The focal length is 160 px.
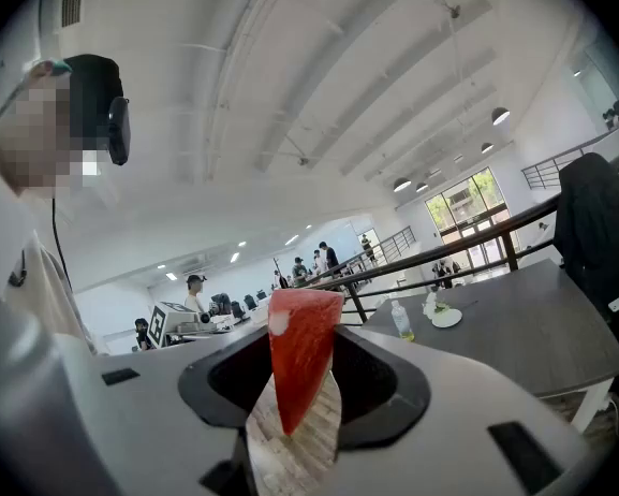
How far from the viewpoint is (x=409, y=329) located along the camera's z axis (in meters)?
0.640

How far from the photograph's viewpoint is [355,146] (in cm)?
387.0

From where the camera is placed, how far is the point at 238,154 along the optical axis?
2.519m

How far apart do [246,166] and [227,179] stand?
469 millimetres

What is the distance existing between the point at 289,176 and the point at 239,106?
2.044 m

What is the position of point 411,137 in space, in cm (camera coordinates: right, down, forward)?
(297.8, -319.4, 378.2)

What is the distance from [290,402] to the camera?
74mm

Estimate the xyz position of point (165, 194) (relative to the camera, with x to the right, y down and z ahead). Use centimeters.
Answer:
(-234.2, -88.4, 205.1)

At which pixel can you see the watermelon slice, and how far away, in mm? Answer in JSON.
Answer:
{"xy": [301, 349], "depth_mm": 80}

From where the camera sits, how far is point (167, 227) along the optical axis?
6.502 ft

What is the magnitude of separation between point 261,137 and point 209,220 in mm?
1691

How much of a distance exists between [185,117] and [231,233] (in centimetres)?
183.7

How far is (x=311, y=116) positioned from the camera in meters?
2.522

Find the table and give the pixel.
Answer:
(529,330)

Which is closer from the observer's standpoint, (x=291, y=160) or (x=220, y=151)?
(x=220, y=151)

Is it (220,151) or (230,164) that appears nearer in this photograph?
(220,151)

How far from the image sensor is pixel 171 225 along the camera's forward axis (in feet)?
6.610

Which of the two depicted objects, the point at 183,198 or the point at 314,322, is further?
the point at 183,198

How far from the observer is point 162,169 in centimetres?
180.0
